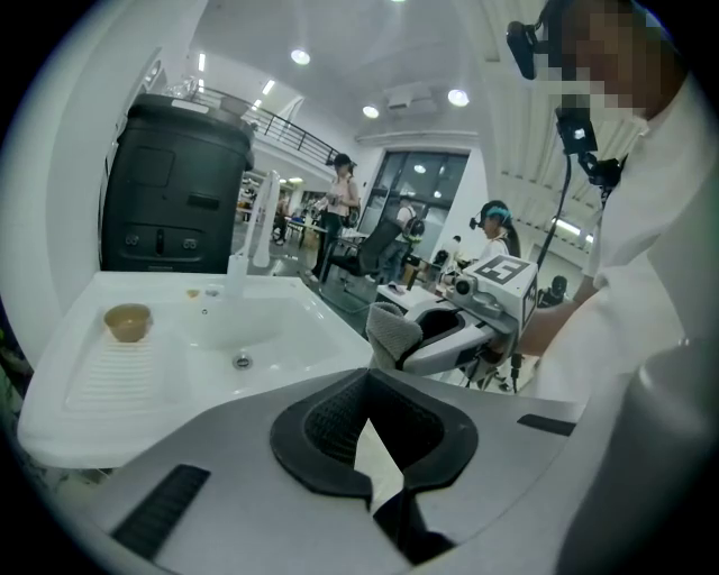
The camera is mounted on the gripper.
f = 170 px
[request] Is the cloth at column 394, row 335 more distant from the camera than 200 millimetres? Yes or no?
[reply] No
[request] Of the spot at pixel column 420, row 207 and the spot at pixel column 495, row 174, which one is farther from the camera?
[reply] The spot at pixel column 420, row 207
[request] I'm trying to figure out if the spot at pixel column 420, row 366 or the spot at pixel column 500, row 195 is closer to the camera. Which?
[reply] The spot at pixel column 420, row 366
